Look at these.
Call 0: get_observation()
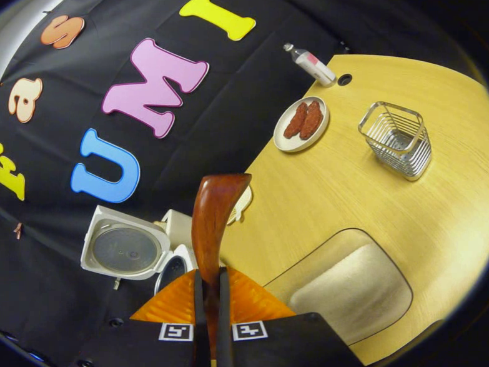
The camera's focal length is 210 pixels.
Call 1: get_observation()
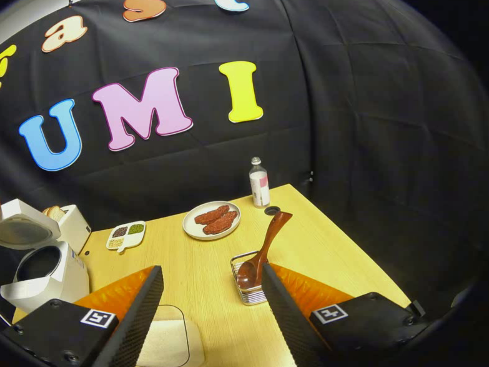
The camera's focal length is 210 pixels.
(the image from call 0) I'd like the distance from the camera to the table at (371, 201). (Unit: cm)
29.8 cm

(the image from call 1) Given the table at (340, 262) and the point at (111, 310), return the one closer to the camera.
The point at (111, 310)

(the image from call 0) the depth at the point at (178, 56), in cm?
54.3 cm

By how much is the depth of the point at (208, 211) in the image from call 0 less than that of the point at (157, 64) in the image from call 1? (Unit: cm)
47.8 cm

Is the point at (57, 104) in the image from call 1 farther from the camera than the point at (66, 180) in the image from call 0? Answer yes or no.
No

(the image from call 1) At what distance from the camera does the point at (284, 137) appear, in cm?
91.4 cm

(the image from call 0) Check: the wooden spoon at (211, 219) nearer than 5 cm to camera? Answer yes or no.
No

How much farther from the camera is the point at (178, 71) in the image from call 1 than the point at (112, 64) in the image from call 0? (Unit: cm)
15.2 cm

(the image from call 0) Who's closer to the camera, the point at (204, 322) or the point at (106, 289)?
The point at (204, 322)

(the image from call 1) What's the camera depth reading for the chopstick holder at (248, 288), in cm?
31.5 cm

